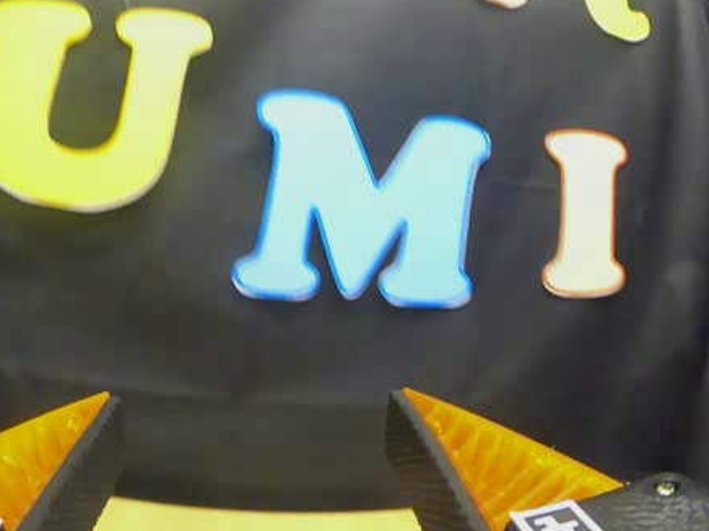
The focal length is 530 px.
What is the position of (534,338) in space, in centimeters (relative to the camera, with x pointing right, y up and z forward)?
(28.9, -14.0, 81.8)

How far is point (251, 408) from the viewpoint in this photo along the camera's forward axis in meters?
0.686

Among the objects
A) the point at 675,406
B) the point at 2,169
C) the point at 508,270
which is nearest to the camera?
the point at 2,169

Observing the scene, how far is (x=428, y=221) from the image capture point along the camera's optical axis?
74.0cm

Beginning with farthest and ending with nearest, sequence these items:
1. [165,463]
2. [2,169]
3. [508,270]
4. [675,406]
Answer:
[675,406]
[508,270]
[165,463]
[2,169]

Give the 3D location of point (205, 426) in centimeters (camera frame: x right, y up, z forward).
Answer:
(-18.8, -25.4, 66.9)

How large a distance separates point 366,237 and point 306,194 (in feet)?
0.345

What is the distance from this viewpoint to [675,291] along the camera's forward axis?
0.876m

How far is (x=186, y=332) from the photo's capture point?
0.650 meters

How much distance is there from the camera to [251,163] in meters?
0.656

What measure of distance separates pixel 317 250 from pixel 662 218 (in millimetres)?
661

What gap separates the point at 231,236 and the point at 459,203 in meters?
0.326

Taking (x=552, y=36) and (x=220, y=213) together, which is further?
(x=552, y=36)

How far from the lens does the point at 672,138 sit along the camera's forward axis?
879 mm

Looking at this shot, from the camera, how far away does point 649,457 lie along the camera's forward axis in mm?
929

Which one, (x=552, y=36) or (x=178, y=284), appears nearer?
(x=178, y=284)

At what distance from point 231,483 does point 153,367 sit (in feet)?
0.749

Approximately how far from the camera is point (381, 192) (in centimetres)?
71.2

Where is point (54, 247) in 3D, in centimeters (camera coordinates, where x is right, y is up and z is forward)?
(-36.9, 1.6, 58.8)

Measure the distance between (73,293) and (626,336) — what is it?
905mm

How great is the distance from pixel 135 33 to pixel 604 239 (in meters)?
0.819

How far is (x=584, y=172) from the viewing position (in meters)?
0.829

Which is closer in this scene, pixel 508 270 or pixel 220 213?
pixel 220 213
